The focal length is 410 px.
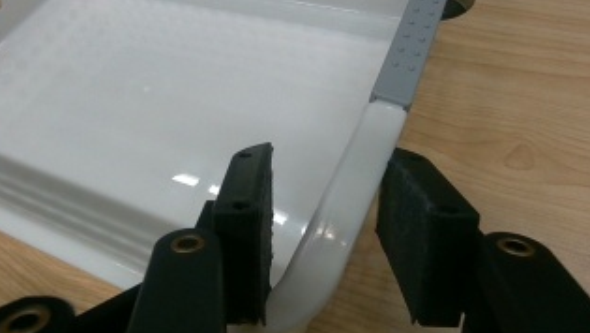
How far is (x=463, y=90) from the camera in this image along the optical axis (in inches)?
8.23

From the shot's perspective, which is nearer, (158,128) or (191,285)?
(191,285)

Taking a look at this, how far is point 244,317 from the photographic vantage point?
8.0 cm

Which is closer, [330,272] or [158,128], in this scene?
[330,272]

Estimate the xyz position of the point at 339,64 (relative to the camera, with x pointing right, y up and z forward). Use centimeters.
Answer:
(2.5, 5.6, 22.4)

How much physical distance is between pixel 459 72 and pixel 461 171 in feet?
0.203

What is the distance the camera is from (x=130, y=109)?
0.225 meters

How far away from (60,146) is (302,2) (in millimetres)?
163

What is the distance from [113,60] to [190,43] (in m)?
0.049

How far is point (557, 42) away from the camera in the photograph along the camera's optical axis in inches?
8.65

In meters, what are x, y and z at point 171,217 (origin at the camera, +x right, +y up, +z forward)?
(-0.057, -0.024, 0.187)

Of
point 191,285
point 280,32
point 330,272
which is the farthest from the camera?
point 280,32

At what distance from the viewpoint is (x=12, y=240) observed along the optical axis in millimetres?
189

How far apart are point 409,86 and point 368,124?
0.015 metres

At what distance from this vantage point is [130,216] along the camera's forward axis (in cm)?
19.0

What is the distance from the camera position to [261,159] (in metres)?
0.094

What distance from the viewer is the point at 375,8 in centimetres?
23.4

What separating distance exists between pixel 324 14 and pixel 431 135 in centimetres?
10.3

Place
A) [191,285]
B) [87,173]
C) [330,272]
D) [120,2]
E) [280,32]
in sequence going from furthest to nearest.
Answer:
[120,2] > [280,32] > [87,173] > [330,272] > [191,285]

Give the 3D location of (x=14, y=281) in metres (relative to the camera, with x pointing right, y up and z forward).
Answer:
(-0.125, -0.051, 0.177)

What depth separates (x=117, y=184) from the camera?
0.655 ft

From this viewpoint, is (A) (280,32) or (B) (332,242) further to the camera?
(A) (280,32)
